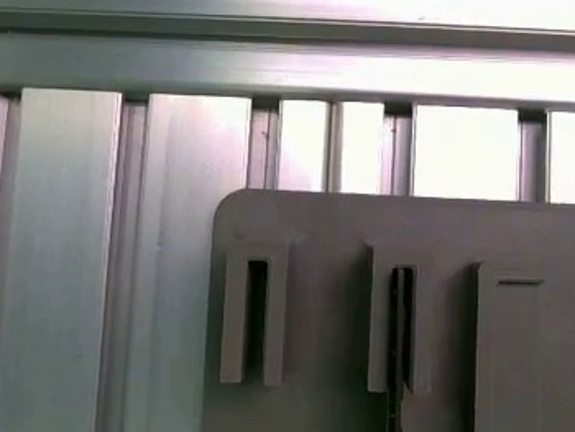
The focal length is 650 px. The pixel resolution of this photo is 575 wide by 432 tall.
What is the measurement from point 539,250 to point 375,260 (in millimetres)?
49

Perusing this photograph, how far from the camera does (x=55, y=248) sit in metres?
0.192

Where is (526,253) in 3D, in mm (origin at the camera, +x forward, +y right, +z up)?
(179, 67, -11)

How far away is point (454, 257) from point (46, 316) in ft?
0.386

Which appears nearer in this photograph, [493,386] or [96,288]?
[493,386]

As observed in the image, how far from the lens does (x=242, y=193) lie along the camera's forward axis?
0.185m

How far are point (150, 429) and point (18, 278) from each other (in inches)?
2.27

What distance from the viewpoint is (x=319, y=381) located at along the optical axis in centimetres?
18.3

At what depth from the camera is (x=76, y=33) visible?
0.195 m

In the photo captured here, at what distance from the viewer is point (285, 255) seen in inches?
6.49

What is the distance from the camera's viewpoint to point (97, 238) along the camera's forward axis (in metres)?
0.191

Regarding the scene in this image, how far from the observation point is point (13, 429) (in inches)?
7.60

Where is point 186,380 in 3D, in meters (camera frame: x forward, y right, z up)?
(0.189, -0.028, -0.046)

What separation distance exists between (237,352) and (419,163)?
74 millimetres

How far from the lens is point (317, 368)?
0.183 metres

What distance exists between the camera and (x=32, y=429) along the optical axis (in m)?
0.193

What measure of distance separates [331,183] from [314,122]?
0.018m

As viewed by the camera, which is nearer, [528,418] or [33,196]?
[528,418]

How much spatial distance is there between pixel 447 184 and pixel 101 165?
10.1cm

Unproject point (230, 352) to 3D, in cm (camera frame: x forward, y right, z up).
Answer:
(16.6, -1.4, -3.4)
